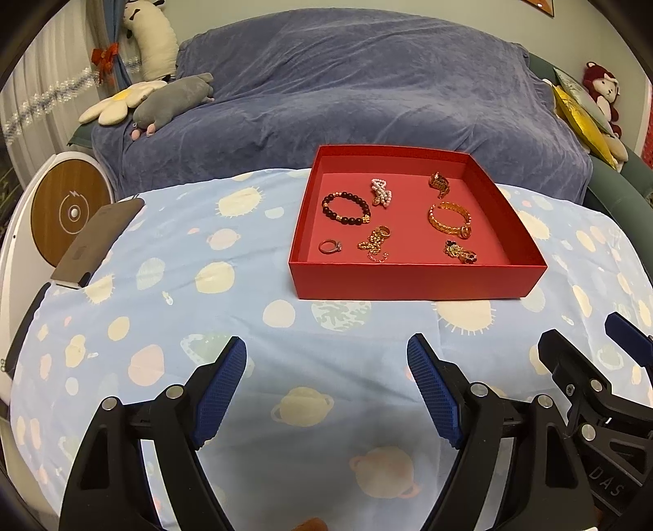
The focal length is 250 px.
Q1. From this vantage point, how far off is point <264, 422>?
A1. 6.2 inches

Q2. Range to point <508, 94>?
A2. 29.0 inches

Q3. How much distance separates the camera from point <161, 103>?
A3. 27.8 inches

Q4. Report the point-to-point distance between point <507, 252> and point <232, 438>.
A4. 13.0 inches

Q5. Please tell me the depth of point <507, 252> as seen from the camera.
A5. 9.6 inches

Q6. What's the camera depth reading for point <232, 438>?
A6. 5.8 inches

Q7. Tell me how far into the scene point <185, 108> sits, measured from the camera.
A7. 31.8 inches

